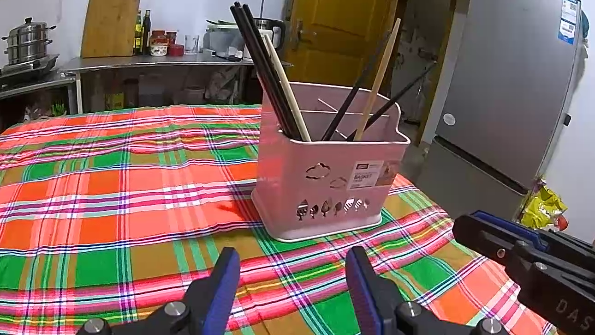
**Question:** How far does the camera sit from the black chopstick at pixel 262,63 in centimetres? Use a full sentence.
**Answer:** The black chopstick at pixel 262,63 has a depth from the camera of 19.5 cm.

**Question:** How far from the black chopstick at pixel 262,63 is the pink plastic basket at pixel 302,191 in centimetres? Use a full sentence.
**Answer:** The distance of the pink plastic basket at pixel 302,191 from the black chopstick at pixel 262,63 is about 12.1 cm.

